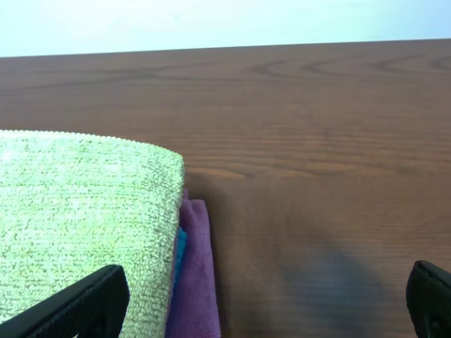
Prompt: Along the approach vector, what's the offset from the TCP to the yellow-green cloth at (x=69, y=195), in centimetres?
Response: It's 7 cm.

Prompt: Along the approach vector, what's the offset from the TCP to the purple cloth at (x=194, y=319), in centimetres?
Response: It's 6 cm.

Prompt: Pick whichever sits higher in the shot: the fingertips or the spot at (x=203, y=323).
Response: In the shot, the fingertips appear higher than the spot at (x=203, y=323).

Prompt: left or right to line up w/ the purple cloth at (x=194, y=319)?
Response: It's left for the purple cloth at (x=194, y=319).

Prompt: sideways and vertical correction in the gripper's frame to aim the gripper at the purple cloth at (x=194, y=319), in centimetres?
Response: Go 4 cm to the left and 10 cm down.

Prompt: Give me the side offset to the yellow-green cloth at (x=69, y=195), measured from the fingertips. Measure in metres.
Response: Probably 0.10 m to the left.

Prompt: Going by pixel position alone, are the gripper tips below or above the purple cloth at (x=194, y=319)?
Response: In the photo, the gripper tips are above the purple cloth at (x=194, y=319).

